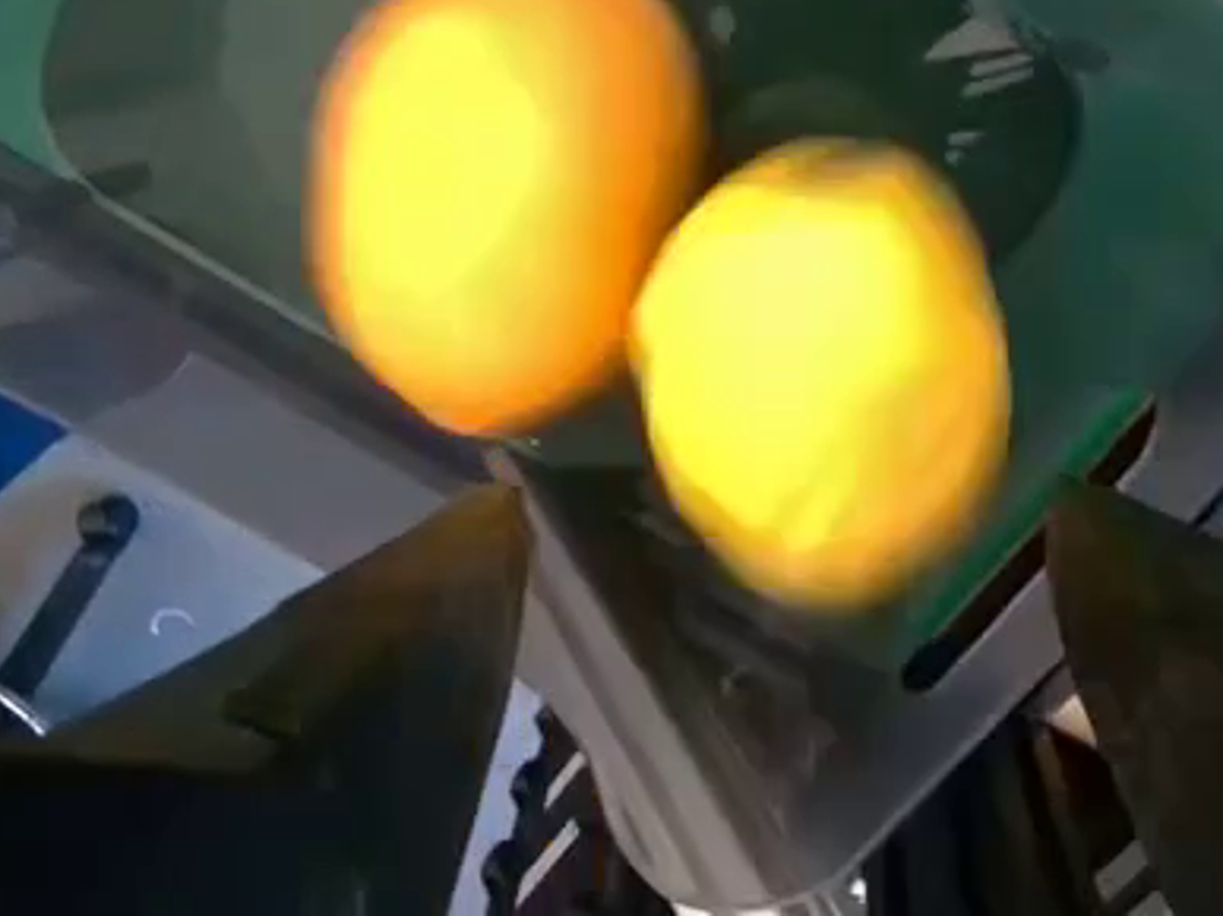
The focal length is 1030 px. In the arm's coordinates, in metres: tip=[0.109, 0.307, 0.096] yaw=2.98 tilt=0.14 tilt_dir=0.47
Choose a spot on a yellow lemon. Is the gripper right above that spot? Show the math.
Yellow lemon: pixel (820, 336)
Spot straight below the gripper: (805, 452)
Error right in the picture ≈ 0.001 m
Error up in the picture ≈ 0.013 m
Picture right, in the arm's axes = (cos(yaw), sin(yaw)) = (cos(2.98), sin(2.98)) = (-0.987, 0.161)
Picture up, in the arm's axes = (-sin(yaw), cos(yaw)) = (-0.161, -0.987)
Move = error right * picture right + error up * picture up = 0.001 * (-0.987, 0.161) + 0.013 * (-0.161, -0.987) = (-0.003, -0.013) m
New position = tip + move = (0.109, 0.307) + (-0.003, -0.013) = (0.106, 0.294) m
Length of the move = sqrt((-0.003)^2 + (-0.013)^2) = 0.013 m
Lined up (within 0.02 m)? 0.013 < 0.02, so yes
